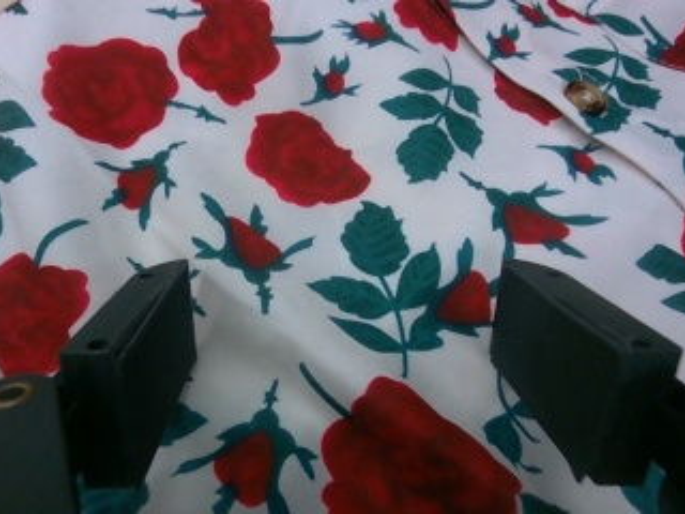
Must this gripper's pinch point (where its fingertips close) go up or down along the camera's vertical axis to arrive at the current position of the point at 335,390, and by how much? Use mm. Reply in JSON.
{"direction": "down", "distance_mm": 29}

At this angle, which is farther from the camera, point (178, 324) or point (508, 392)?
point (508, 392)

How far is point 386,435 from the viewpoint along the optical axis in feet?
0.41

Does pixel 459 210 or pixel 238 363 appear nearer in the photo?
pixel 238 363

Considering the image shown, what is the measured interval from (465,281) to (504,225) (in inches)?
0.99

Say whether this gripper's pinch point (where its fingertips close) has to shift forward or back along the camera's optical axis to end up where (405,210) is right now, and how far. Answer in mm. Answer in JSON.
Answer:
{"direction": "forward", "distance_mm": 35}

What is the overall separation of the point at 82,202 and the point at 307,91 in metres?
0.09

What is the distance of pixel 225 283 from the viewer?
0.14 metres

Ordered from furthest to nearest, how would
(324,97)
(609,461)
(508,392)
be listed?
(324,97) → (508,392) → (609,461)

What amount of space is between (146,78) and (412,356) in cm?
12.9

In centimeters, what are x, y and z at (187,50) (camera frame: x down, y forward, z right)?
(-7.4, 16.3, -5.6)

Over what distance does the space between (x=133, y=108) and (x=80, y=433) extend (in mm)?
121

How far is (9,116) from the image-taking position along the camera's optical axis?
147 millimetres

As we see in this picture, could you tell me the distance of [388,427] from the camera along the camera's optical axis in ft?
0.41

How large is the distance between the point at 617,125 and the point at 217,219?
14.4 centimetres

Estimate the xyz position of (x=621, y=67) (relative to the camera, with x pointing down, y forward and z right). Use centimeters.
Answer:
(-7.2, 18.4, 10.6)

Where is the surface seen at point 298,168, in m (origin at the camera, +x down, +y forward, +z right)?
(-0.029, 0.152, -0.015)

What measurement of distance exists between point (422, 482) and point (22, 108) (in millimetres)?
171

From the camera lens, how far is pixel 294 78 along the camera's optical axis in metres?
0.17

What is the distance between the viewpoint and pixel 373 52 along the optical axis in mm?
170

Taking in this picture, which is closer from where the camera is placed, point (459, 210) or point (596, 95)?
point (459, 210)

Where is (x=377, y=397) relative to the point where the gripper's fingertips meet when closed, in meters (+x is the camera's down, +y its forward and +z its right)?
(0.031, 0.013, 0.008)

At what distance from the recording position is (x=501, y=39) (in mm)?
181

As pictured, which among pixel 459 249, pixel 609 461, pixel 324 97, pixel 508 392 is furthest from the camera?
pixel 324 97

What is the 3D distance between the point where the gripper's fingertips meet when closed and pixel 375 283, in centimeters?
2.6

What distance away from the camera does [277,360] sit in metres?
0.13

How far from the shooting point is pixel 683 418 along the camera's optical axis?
0.221 ft
